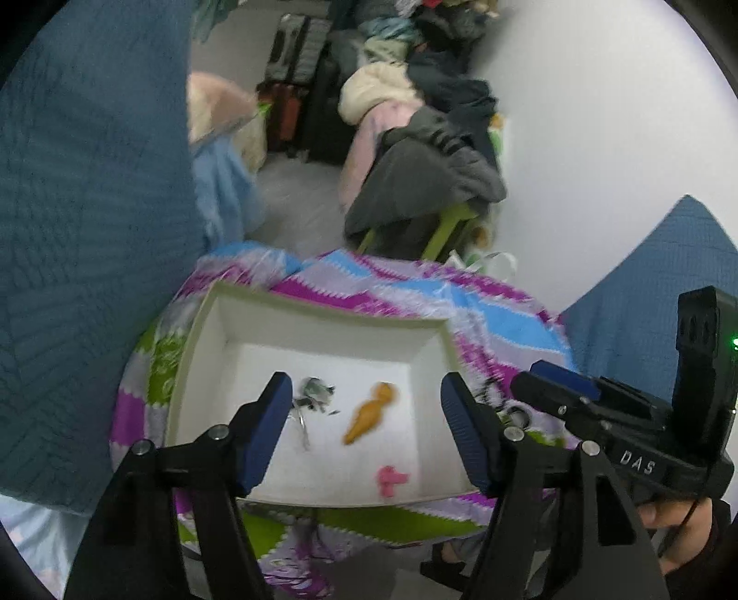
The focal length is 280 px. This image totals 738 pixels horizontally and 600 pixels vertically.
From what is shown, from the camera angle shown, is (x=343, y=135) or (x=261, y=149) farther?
(x=343, y=135)

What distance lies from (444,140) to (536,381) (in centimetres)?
74.4

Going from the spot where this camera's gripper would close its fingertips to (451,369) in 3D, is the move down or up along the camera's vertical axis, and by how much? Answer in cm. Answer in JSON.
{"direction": "down", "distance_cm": 3.0}

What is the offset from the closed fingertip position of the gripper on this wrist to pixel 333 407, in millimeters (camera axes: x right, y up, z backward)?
(-36, -83, -178)

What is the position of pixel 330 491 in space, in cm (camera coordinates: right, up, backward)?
(-3.6, -19.3, -24.7)

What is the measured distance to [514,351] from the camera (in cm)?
46.2

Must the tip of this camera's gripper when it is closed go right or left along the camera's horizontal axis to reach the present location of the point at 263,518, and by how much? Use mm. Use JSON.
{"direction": "left", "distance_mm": 81}

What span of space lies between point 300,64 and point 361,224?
3.190ft

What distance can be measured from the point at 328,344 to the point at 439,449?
16.9 cm

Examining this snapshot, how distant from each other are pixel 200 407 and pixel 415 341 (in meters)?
0.238

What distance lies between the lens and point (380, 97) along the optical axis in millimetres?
891

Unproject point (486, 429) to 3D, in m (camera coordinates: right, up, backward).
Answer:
(0.039, -0.040, -0.078)

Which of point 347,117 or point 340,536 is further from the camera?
point 347,117

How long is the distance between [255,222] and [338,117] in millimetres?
985

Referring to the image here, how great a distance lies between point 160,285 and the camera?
23.5 centimetres

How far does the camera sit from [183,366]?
0.606 ft

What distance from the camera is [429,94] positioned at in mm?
836

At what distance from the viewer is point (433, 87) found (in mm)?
802

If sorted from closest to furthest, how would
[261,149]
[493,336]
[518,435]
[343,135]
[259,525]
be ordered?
[518,435]
[259,525]
[493,336]
[261,149]
[343,135]

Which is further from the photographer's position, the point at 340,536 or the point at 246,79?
the point at 246,79

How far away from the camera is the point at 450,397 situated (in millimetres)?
104

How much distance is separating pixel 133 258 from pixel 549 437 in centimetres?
60.8

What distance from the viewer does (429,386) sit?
0.307m

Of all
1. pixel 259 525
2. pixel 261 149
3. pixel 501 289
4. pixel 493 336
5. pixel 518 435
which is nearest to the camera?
pixel 518 435

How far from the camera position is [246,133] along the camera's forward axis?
0.545 meters

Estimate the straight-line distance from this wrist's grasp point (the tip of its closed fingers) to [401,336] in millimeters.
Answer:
180

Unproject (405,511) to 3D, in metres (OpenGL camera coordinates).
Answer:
(0.045, -0.228, -0.250)
